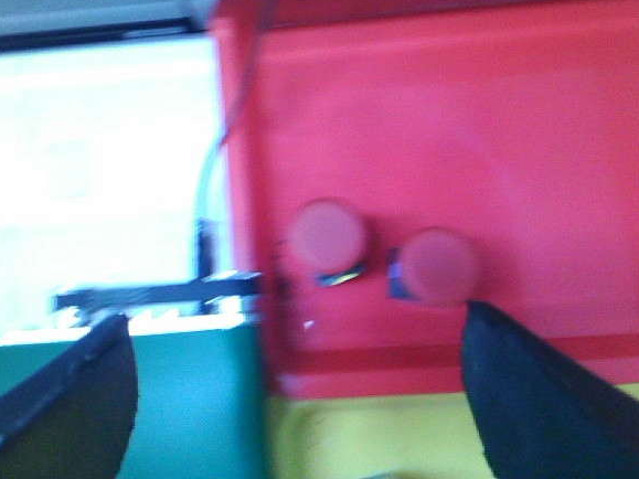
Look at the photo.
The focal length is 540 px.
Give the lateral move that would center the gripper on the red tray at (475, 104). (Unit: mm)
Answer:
111 mm to the right
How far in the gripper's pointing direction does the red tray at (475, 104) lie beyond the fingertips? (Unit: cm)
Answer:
25.0 cm
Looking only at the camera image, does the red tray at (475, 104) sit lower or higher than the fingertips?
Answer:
higher
